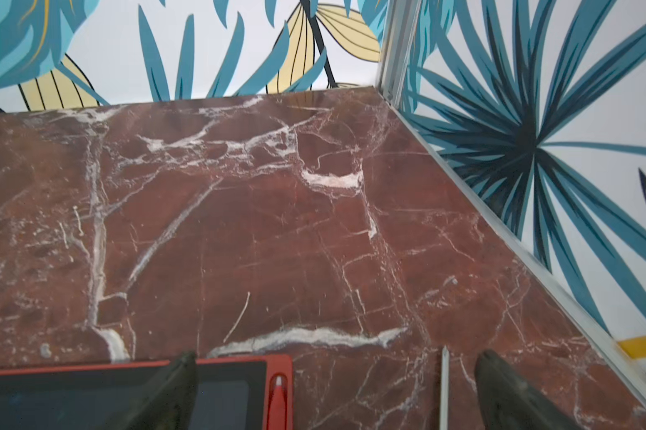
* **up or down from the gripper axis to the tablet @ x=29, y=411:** down
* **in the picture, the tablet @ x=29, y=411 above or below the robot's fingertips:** below
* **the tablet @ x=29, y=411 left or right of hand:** left
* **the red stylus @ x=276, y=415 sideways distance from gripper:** left: 3.3 cm
